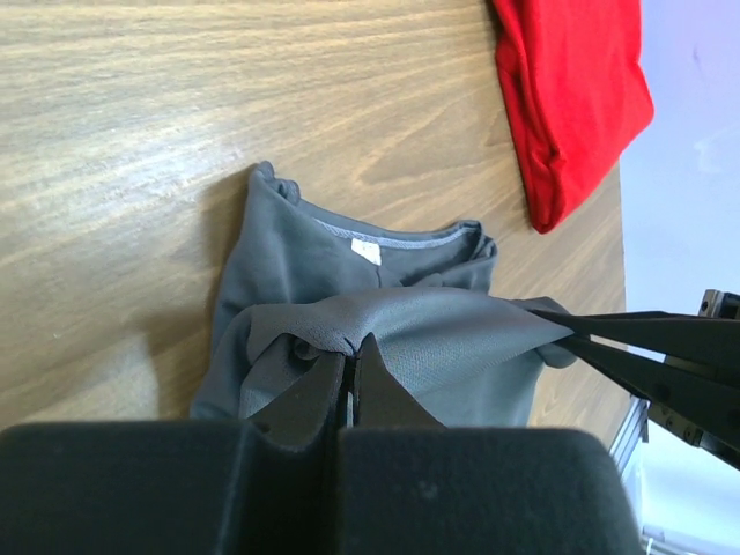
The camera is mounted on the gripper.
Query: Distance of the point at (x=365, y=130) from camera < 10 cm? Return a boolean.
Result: false
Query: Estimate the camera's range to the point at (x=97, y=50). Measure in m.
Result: around 0.149 m
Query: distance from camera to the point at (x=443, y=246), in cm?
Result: around 29.3 cm
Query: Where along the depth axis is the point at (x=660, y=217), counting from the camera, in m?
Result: around 0.576 m
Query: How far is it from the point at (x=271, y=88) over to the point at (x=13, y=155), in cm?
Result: around 10.1 cm
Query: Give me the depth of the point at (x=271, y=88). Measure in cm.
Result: around 19.7 cm
